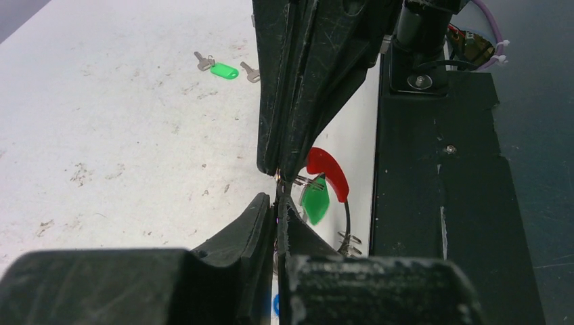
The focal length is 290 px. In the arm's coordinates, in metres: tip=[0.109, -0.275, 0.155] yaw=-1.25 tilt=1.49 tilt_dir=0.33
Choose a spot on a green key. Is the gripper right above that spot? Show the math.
Green key: pixel (222, 70)
Spot straight below the gripper: (295, 274)
Offset right in the picture ≈ -0.106 m
Offset up in the picture ≈ 0.293 m
Picture right, in the arm's axes = (cos(yaw), sin(yaw)) = (cos(-1.25), sin(-1.25)) = (0.315, -0.949)
Picture up, in the arm's axes = (-sin(yaw), cos(yaw)) = (0.949, 0.315)
Move = offset right × picture right + offset up × picture up = -0.106 × (0.315, -0.949) + 0.293 × (0.949, 0.315) = (0.245, 0.193) m
New position = tip + move = (0.109, -0.275) + (0.245, 0.193) = (0.354, -0.082) m
Length of the move = √(0.245² + 0.193²) = 0.312 m
Lined up (within 0.02 m)? 0.312 ≥ 0.02, so no
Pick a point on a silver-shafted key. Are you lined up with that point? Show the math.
Silver-shafted key: pixel (204, 66)
Spot straight below the gripper: (295, 274)
Offset right in the picture ≈ -0.137 m
Offset up in the picture ≈ 0.310 m
Picture right, in the arm's axes = (cos(yaw), sin(yaw)) = (cos(-1.25), sin(-1.25)) = (0.315, -0.949)
Picture up, in the arm's axes = (-sin(yaw), cos(yaw)) = (0.949, 0.315)
Move = offset right × picture right + offset up × picture up = -0.137 × (0.315, -0.949) + 0.310 × (0.949, 0.315) = (0.251, 0.228) m
New position = tip + move = (0.109, -0.275) + (0.251, 0.228) = (0.360, -0.047) m
Length of the move = √(0.251² + 0.228²) = 0.339 m
Lined up (within 0.02 m)? 0.339 ≥ 0.02, so no
